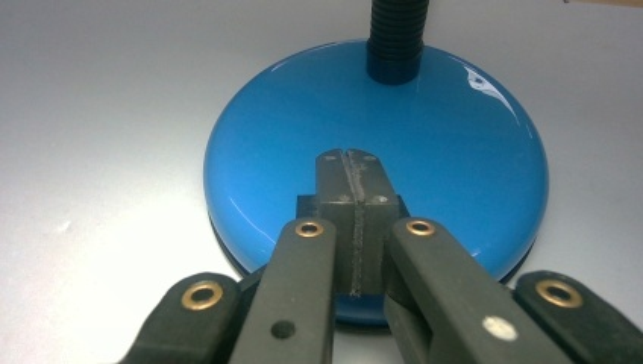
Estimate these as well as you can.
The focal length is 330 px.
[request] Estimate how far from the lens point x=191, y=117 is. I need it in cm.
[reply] roughly 18.1 cm
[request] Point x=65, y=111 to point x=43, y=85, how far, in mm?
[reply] roughly 36 mm
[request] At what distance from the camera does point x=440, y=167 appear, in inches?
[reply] roughly 4.8 in
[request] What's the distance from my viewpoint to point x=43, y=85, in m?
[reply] roughly 0.206 m
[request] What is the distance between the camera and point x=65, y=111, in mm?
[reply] roughly 190 mm
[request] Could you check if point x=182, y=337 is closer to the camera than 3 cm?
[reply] no
